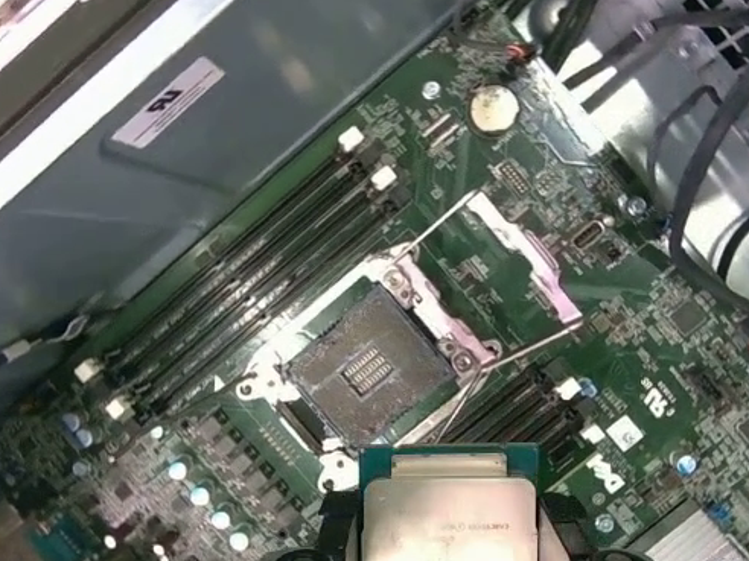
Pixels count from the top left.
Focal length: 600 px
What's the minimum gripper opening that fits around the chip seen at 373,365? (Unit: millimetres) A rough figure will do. 57 mm
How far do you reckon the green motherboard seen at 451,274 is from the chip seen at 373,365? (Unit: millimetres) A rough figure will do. 52 mm
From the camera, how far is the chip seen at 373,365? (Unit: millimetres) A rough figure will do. 263 mm
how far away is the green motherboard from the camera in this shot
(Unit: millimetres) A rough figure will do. 264 mm
